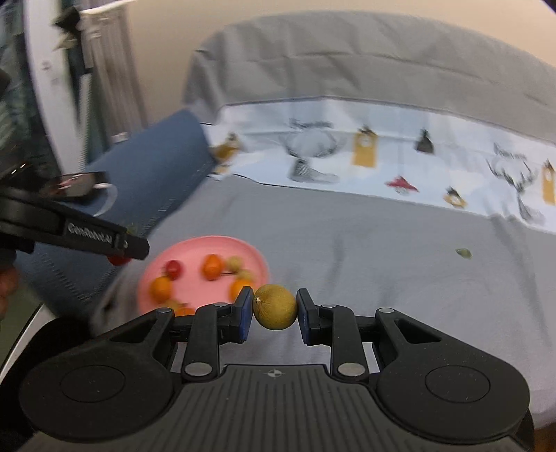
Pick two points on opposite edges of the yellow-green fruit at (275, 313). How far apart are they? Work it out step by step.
Actual span: about 2.4 cm
Opposite edges: (275, 284), (275, 330)
Span in pixels = 330 - 284 = 46 px
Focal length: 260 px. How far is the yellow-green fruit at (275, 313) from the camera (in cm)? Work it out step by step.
Distance = focal length * actual span / span in pixels = 260 * 2.4 / 46 = 13.6 cm
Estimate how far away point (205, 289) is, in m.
0.379
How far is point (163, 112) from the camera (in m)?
0.985
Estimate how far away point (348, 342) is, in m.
0.071
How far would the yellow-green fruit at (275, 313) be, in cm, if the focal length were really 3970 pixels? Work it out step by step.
Distance = focal length * actual span / span in pixels = 3970 * 2.4 / 46 = 207.1 cm
